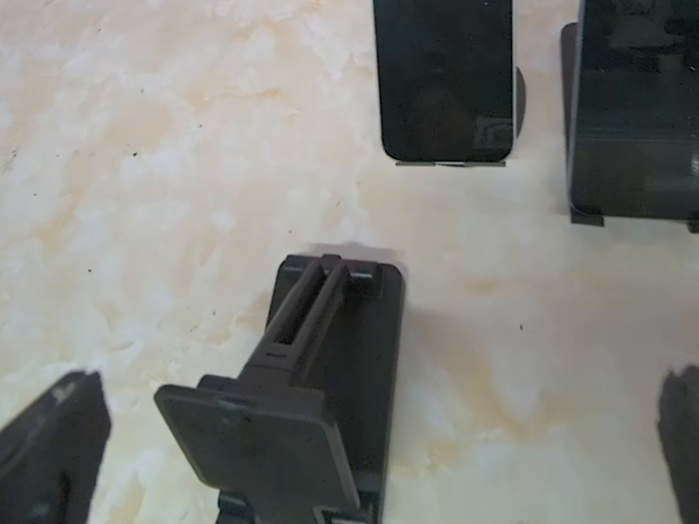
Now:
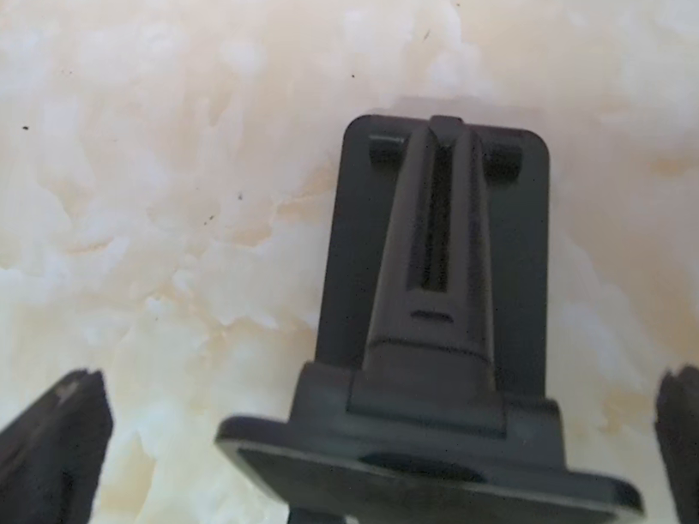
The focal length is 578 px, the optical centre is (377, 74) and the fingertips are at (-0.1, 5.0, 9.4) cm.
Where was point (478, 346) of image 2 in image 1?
[296, 369]
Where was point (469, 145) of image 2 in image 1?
[339, 270]
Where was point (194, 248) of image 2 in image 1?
[182, 347]
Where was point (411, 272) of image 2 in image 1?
[277, 336]
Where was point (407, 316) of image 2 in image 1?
[265, 355]
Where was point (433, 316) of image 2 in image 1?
[277, 355]
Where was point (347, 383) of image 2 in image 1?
[224, 382]
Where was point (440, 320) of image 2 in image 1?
[279, 357]
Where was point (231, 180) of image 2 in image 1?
[209, 302]
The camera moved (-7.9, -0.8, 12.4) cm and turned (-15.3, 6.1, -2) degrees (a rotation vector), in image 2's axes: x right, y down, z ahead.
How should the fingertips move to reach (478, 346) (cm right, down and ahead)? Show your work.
Match in image 1: (296, 369)
Lens distortion: small
Corrected for the turn = (296, 369) rotated by (15.3, -6.1, 2) degrees = (235, 194)
Shift in x = 235 − 478 = -243 px
Pixels from centre = 235 − 377 = -142 px
Depth = (focal length × move right − pixels from centre × move ahead) ÷ shift = (578 × (-7.9) − (-142) × 12.4) ÷ (-243) = (-4566.2 − (-1760.8)) ÷ (-243) = -2805.4 ÷ (-243) = 11.5 cm
Right of the camera ≈ 2.0 cm
Down from the camera ≈ 5.1 cm
Offset = (right, down, depth) − fingertips = (2.0, 5.1, 11.5) − (-0.1, 5.0, 9.4) = (2.1, 0.1, 2.1) cm
Between the fingers? no
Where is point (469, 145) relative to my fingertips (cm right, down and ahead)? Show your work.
Match in image 1: (339, 270)
Lens distortion: small
Corrected for the turn = (339, 270) rotated by (15.3, -6.1, 2) degrees = (276, 108)
Shift in x = 276 − 469 = -193 px
Pixels from centre = 276 − 377 = -101 px
Depth = (focal length × move right − pixels from centre × move ahead) ÷ shift = (578 × (-7.9) − (-101) × 12.4) ÷ (-193) = (-4566.2 − (-1252.4)) ÷ (-193) = -3313.8 ÷ (-193) = 17.2 cm
Right of the camera = (x − centre x) × depth ÷ focal length = (469 − 377) × 17.2 ÷ 578 = 2.7 cm
Down from the camera = (y − centre y) × depth ÷ focal length = (145 − 74) × 17.2 ÷ 578 = 2.1 cm
Offset = (right, down, depth) − fingertips = (2.7, 2.1, 17.2) − (-0.1, 5.0, 9.4) = (2.8, -2.9, 7.8) cm
Between the fingers? no
